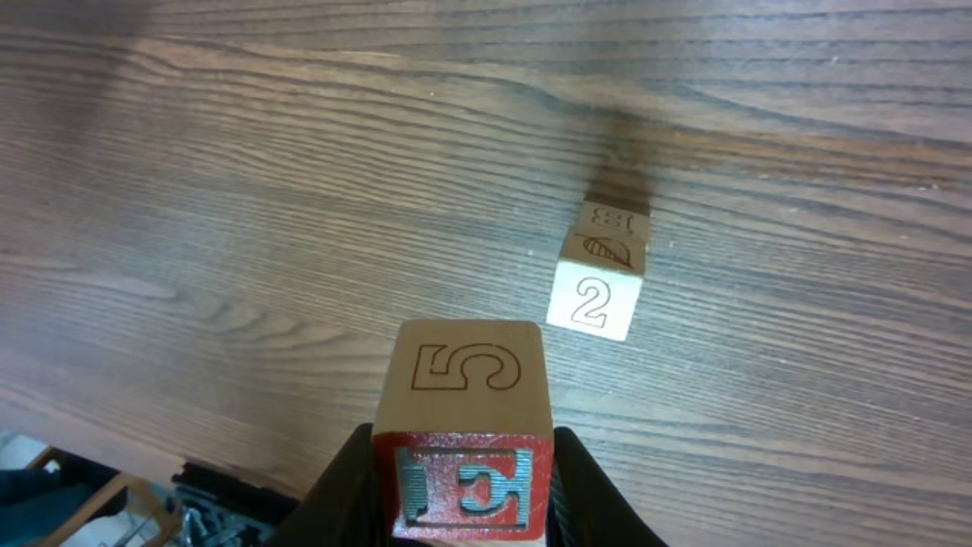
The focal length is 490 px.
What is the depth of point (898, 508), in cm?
25.0
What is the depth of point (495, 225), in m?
0.242
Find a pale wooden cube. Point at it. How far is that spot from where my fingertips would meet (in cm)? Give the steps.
Where the fingertips would meet: pixel (480, 452), depth ≈ 9.5 cm
Pale wooden cube: pixel (463, 424), depth ≈ 7.9 cm
Forward = object depth − fingertip depth = 7.9 − 9.5 = -1.6 cm
Right of the fingertips ≈ -0.3 cm
Down from the fingertips ≈ -1.0 cm
Distance = √(forward² + right² + down²) = √((-1.6)² + (-0.3)² + (-1.0)²) = 1.9 cm
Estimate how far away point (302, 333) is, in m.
0.322
